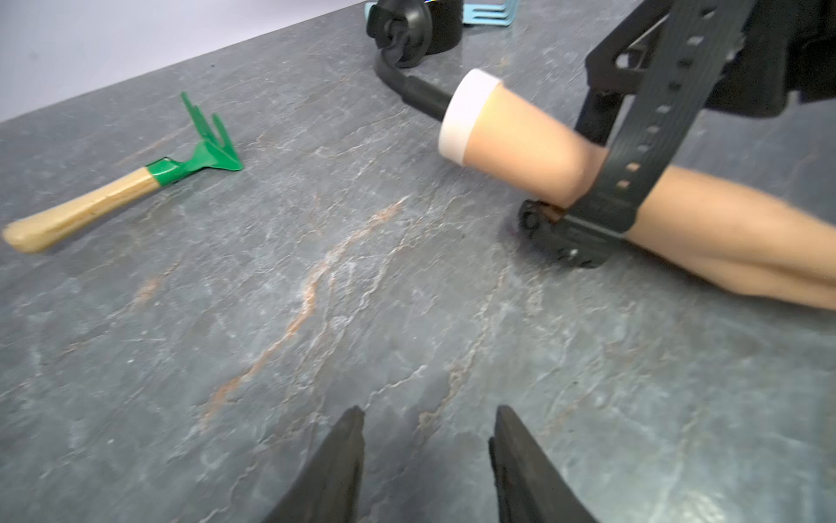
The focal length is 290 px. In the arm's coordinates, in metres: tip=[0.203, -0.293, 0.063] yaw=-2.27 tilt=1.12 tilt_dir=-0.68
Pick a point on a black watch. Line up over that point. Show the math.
Black watch: pixel (565, 236)
Spot straight below the gripper: (427, 446)
Error right in the image ≈ 0.073 m
Error up in the image ≈ 0.081 m
Image right, in the arm's axes = (cos(yaw), sin(yaw)) = (cos(-2.27), sin(-2.27)) = (-0.644, -0.765)
Image up, in the arm's axes = (-sin(yaw), cos(yaw)) = (0.765, -0.644)
Move = error right × image right + error up × image up = 0.073 × (-0.644, -0.765) + 0.081 × (0.765, -0.644) = (0.015, -0.108) m
New position = tip + move = (0.203, -0.293) + (0.015, -0.108) = (0.218, -0.401) m
Distance to move = √(0.015² + (-0.108)²) = 0.109 m
Lined up before moving (within 0.02 m)? 0.109 ≥ 0.02, so no
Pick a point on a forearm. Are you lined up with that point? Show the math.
Forearm: pixel (520, 135)
Spot straight below the gripper: (427, 446)
Error right in the image ≈ 0.051 m
Error up in the image ≈ 0.118 m
Image right, in the arm's axes = (cos(yaw), sin(yaw)) = (cos(-2.27), sin(-2.27)) = (-0.644, -0.765)
Image up, in the arm's axes = (-sin(yaw), cos(yaw)) = (0.765, -0.644)
Move = error right × image right + error up × image up = 0.051 × (-0.644, -0.765) + 0.118 × (0.765, -0.644) = (0.057, -0.115) m
New position = tip + move = (0.203, -0.293) + (0.057, -0.115) = (0.260, -0.408) m
Distance to move = √(0.057² + (-0.115)²) = 0.128 m
Lined up (within 0.02 m)? 0.128 ≥ 0.02, so no
